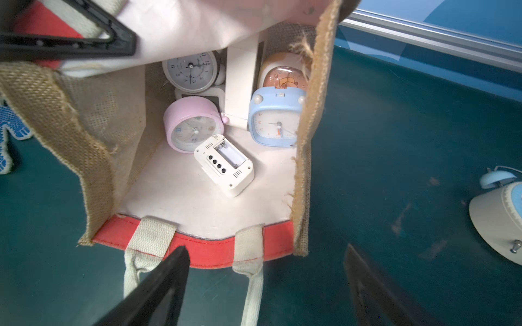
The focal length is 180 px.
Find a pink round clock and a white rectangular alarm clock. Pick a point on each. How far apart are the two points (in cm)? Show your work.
Pink round clock: pixel (191, 117), depth: about 25.4 cm
White rectangular alarm clock: pixel (225, 164), depth: about 25.2 cm
Gap across the image: about 7.8 cm
Depth gap = 25.4 - 25.2 = 0.2 cm
Distance = sqrt(gap across the image^2 + depth gap^2) = sqrt(7.8^2 + 0.2^2) = 7.8 cm
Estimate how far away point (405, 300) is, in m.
0.062
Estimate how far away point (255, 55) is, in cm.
24.0
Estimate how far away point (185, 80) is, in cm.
27.3
